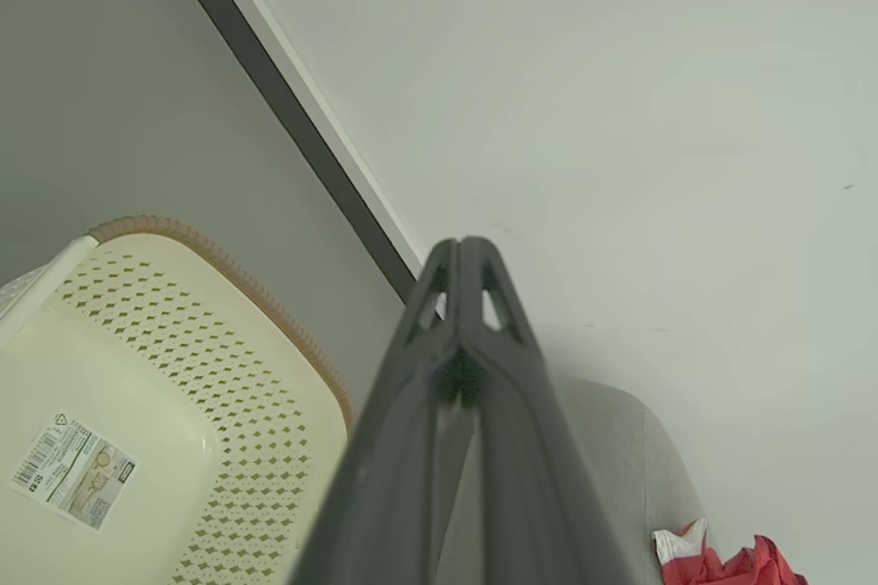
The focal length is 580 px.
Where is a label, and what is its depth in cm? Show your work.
Pixel: (77, 467)
Edges: (31, 445), (117, 497)
Apparent span = √((117 - 31)² + (497 - 445)²) = 100 px
Physical span ≈ 7.9 cm
Distance = focal length × physical span / apparent span = 580 × 7.9 / 100 = 45.8 cm
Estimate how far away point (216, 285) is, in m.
0.418
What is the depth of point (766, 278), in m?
0.717
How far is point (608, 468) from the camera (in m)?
0.665
